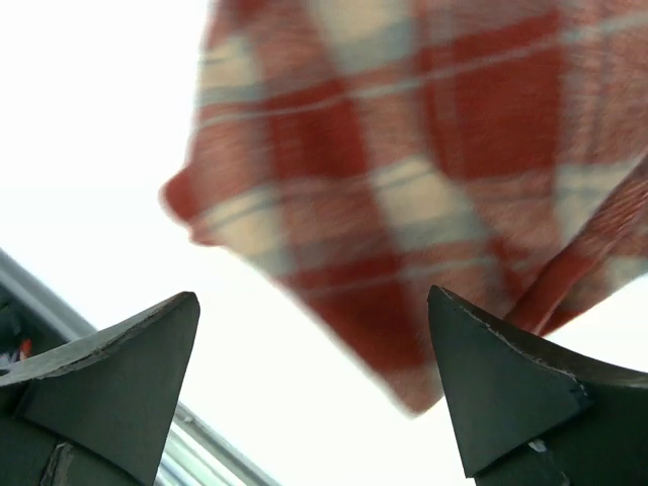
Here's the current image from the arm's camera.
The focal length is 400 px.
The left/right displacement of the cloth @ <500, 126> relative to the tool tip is 7.8 centimeters to the right.
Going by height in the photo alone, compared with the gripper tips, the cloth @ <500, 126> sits higher.
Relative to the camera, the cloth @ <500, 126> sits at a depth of 16.5 centimeters.
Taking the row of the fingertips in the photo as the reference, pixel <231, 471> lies below it.
